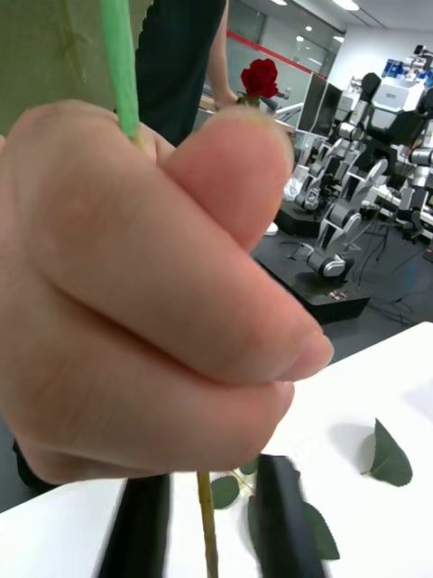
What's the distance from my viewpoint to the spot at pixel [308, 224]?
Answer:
3.67 metres
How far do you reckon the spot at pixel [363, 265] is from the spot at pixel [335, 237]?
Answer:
1.28 metres
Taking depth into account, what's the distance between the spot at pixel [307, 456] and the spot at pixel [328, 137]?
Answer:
3.58 metres
